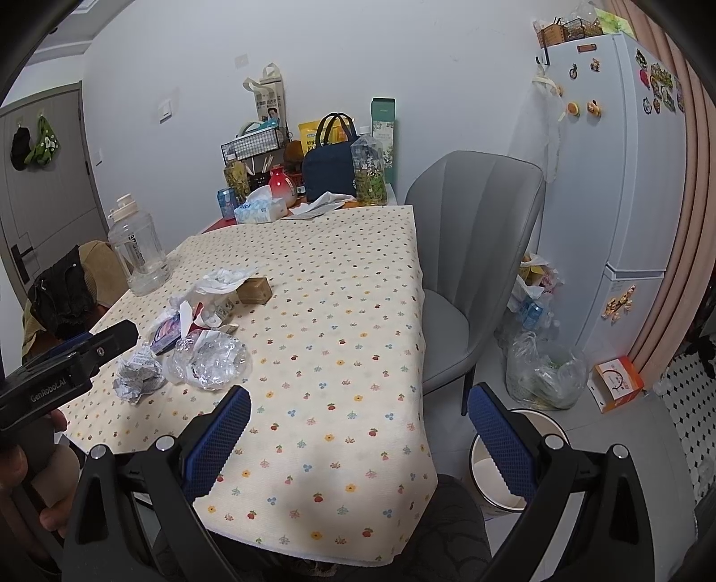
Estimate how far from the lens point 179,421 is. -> 23.0 centimeters
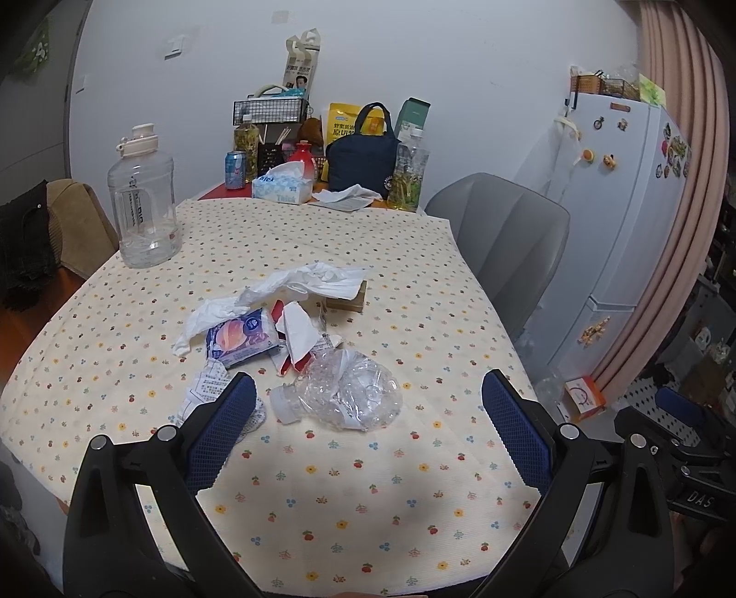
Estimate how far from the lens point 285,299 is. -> 29.2 centimeters
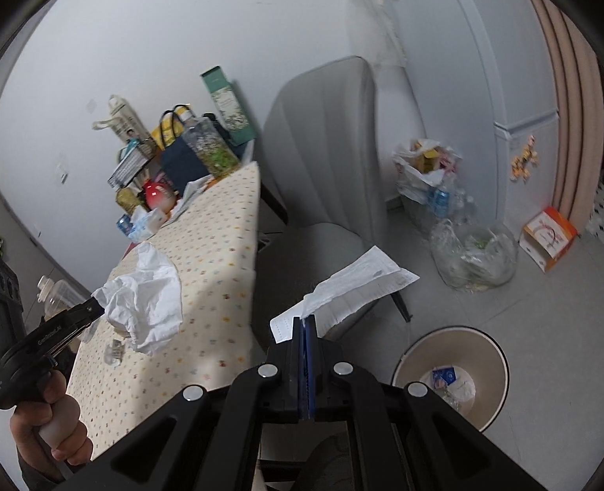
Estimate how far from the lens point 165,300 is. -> 18.1 centimeters
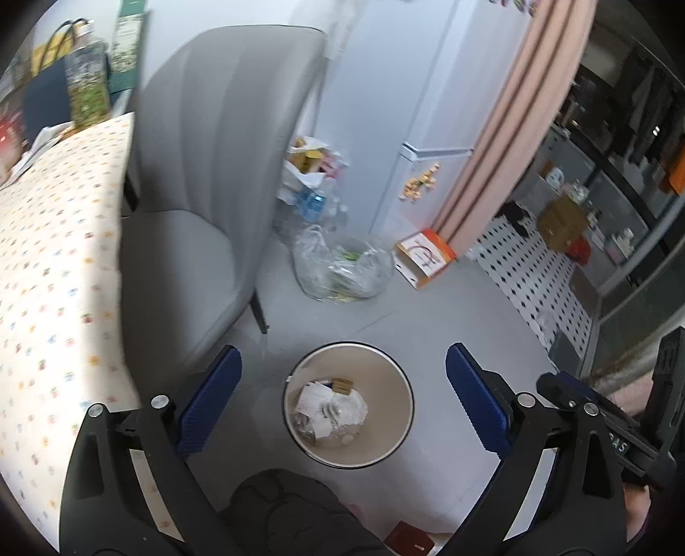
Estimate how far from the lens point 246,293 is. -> 49.6 centimeters
